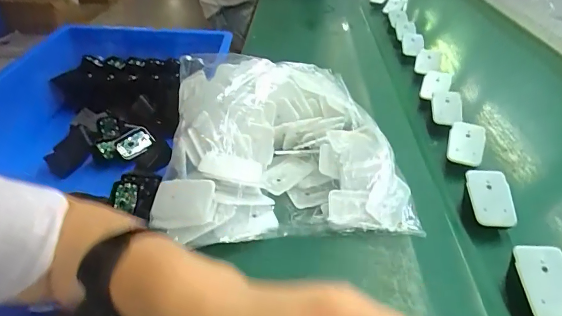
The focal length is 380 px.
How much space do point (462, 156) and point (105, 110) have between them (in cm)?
64.1

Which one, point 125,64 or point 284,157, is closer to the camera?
point 284,157

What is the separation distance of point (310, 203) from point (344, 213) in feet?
0.17

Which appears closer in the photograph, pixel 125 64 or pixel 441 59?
pixel 441 59

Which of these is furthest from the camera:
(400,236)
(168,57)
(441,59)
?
(168,57)

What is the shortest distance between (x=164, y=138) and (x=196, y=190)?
35.0 centimetres

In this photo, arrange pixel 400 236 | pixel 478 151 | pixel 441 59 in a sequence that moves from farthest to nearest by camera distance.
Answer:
pixel 441 59
pixel 478 151
pixel 400 236

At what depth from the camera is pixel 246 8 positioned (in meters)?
1.07

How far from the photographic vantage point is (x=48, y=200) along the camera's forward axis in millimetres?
287

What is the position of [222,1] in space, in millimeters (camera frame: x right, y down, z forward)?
(-179, -483, 1189)

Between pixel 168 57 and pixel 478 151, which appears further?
pixel 168 57

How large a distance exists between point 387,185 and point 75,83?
0.66m

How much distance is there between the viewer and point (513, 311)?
1.136 ft

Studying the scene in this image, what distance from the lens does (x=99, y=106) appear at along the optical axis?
2.492 ft

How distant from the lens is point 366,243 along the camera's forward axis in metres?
0.41

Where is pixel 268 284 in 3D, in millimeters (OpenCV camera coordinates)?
(-6, 67, 204)

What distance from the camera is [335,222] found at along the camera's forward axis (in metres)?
0.41

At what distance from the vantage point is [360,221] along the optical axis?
0.41 m

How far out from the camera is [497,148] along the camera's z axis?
52.5cm

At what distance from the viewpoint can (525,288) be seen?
33.3cm

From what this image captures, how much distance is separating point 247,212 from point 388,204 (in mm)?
155

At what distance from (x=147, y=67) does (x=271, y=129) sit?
0.44 meters

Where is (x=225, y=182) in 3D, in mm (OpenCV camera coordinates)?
(-61, 27, 423)
